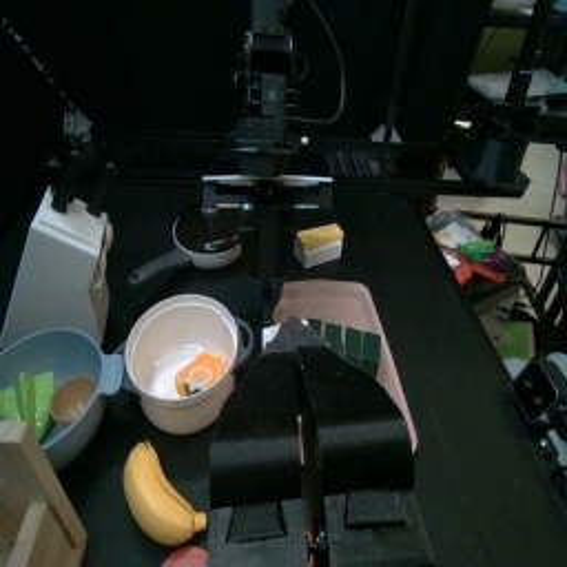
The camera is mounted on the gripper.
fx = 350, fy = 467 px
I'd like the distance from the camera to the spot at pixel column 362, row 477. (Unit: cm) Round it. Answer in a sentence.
The range from the camera to the spot at pixel column 362, row 477 is 7 cm.
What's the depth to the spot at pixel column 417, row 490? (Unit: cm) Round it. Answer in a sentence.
The spot at pixel column 417, row 490 has a depth from the camera of 7 cm.
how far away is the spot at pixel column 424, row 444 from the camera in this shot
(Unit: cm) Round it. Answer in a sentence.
The spot at pixel column 424, row 444 has a depth from the camera of 7 cm.
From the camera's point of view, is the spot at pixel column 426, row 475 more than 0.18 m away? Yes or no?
No.
